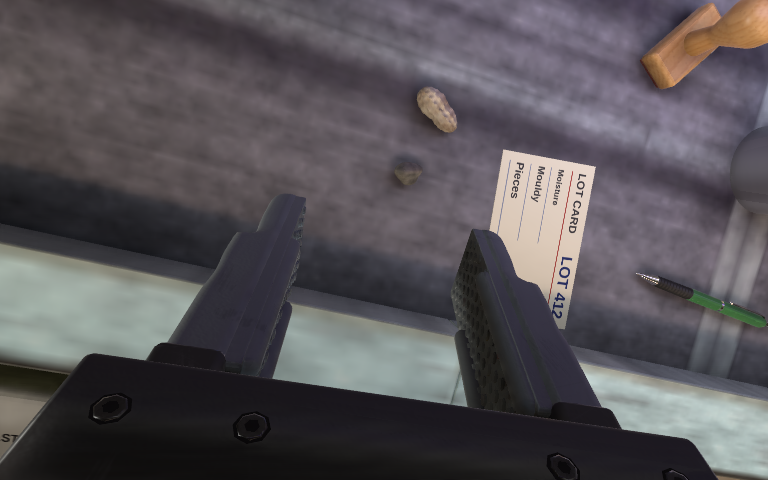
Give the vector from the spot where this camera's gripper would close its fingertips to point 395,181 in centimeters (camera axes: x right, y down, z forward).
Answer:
(0.8, -4.3, 15.3)

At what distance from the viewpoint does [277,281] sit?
0.103 m

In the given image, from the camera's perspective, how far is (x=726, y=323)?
0.372m

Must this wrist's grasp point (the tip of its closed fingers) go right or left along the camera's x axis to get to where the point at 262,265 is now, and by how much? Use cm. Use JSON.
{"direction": "left", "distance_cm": 2.9}

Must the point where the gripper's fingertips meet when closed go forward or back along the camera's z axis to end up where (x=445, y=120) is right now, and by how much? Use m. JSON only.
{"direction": "forward", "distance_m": 0.139}

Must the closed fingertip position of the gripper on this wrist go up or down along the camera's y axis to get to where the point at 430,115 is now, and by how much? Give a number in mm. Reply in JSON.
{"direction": "up", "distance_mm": 87}

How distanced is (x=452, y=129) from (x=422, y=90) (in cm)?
3.3

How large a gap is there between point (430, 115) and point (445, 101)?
0.043 ft

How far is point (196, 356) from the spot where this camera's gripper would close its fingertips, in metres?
0.086

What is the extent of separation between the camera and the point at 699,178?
35.1 centimetres

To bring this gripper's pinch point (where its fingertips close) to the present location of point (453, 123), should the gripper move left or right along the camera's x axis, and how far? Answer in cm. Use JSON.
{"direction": "right", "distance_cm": 4.7}

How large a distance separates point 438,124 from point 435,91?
0.84 inches

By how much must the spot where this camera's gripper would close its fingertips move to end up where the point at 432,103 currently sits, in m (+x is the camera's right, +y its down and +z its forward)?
(0.032, -0.092, 0.135)

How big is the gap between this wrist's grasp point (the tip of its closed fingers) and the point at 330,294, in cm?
15.6

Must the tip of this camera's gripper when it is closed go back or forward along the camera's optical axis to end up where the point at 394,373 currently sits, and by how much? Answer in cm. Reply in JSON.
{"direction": "forward", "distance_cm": 12.1}

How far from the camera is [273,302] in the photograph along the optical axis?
9.6 cm

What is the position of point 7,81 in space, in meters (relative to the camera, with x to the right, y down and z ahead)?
(-0.221, -0.093, 0.258)

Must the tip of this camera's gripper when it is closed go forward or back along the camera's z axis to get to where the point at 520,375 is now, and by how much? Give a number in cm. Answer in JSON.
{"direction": "back", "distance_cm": 6.2}

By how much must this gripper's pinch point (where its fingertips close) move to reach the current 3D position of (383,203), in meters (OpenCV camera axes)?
(0.000, -0.028, 0.153)

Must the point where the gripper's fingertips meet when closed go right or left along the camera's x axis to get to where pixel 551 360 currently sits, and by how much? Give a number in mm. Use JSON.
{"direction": "right", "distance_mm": 37}
